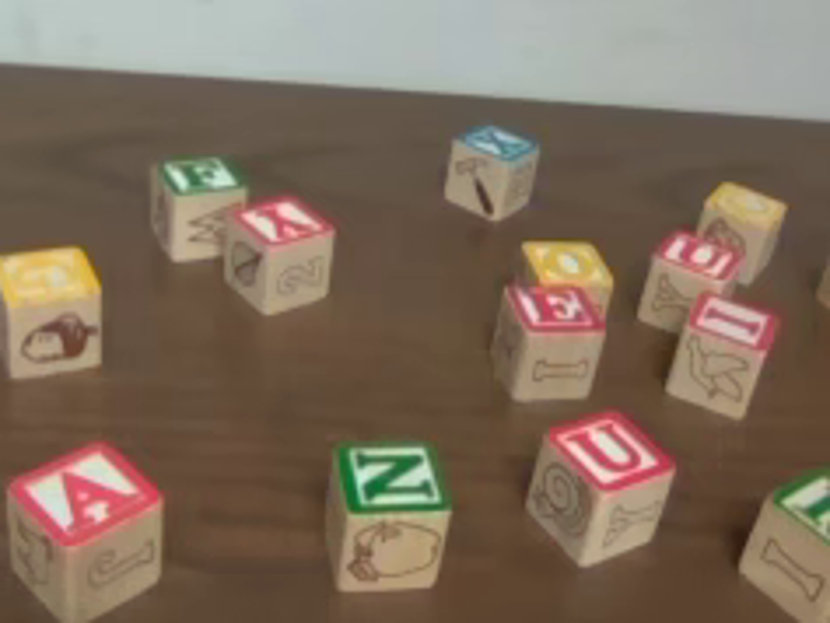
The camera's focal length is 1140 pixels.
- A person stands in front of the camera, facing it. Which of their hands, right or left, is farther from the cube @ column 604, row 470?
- right
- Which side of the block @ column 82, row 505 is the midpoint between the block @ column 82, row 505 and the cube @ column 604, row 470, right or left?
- right
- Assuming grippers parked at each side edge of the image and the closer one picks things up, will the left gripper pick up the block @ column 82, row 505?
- yes
